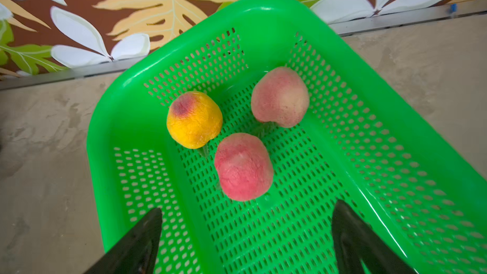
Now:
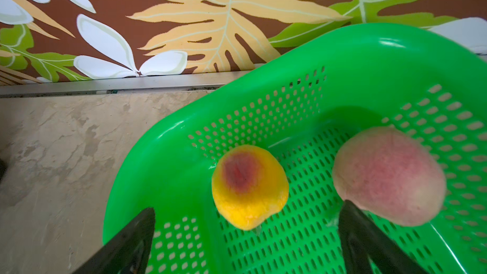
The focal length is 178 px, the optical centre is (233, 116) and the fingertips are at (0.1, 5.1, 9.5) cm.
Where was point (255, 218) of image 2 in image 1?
[194, 134]
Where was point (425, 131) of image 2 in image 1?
[304, 70]
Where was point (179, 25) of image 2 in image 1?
[137, 11]
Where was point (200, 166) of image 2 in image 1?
[160, 113]
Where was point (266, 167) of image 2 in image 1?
[200, 101]
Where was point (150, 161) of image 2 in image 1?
[117, 102]
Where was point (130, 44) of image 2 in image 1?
[99, 30]
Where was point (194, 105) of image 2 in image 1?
[146, 61]
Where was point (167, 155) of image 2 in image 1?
[130, 99]
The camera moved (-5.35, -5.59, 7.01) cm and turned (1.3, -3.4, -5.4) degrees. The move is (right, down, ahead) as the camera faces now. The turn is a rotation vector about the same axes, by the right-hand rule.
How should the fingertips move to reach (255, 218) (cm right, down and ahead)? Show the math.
Same point in image 1: (194, 134)
Lens distortion: small
Corrected for the turn = (194, 134) rotated by (-1.3, 3.4, 5.4) degrees = (203, 135)
Disparity in y = 135 - 218 = -83 px
Pixels from centre = 135 - 116 = 19 px
Depth = (focal length * move down - pixels from centre * move ahead) / disparity = (178 * (-5.59) - 19 * 7.01) / (-83) = (-995.02 - 133.19) / (-83) = -1128.21 / (-83) = 13.6 cm
Right of the camera ≈ 1.7 cm
Down from the camera ≈ 7.3 cm
From the fingertips = (right, down, depth) - fingertips = (1.7, 7.3, 13.6) - (0.1, 5.1, 9.5) = (1.6, 2.2, 4.1) cm
If I closed now, would that point be between the fingertips? no
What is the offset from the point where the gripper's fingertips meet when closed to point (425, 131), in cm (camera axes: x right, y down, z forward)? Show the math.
Same point in image 1: (304, 70)
Lens distortion: small
Corrected for the turn = (304, 70) rotated by (-1.3, 3.4, 5.4) degrees = (320, 81)
Disparity in x = 320 - 425 = -105 px
Pixels from centre = 320 - 233 = 87 px
Depth = (focal length * move right - pixels from centre * move ahead) / disparity = (178 * (-5.35) - 87 * 7.01) / (-105) = (-952.3 - 609.87) / (-105) = -1562.17 / (-105) = 14.9 cm
Right of the camera = (x - centre x) * depth / focal length = (425 - 233) * 14.9 / 178 = 16.1 cm
Down from the camera = (y - centre y) * depth / focal length = (131 - 116) * 14.9 / 178 = 1.3 cm
From the fingertips = (right, down, depth) - fingertips = (16.1, 1.3, 14.9) - (0.1, 5.1, 9.5) = (16.0, -3.8, 5.4) cm
If I closed now, would that point be between the fingertips? no
